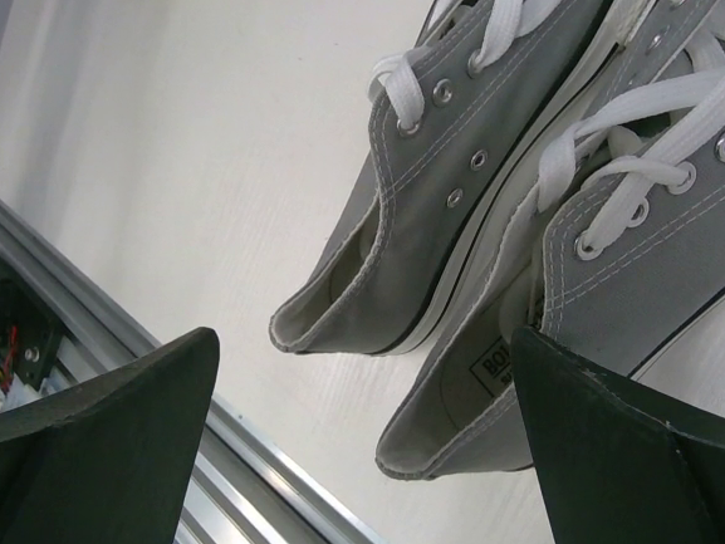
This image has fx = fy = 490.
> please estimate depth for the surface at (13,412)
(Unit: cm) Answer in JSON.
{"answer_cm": 8.9}
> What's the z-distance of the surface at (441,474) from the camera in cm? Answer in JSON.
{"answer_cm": 15.7}
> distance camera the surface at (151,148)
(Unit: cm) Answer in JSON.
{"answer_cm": 39.7}
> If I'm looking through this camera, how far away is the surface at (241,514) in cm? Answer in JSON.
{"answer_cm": 29.7}
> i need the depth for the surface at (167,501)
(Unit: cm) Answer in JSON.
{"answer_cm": 11.7}
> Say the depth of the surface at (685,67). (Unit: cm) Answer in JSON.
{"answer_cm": 13.2}
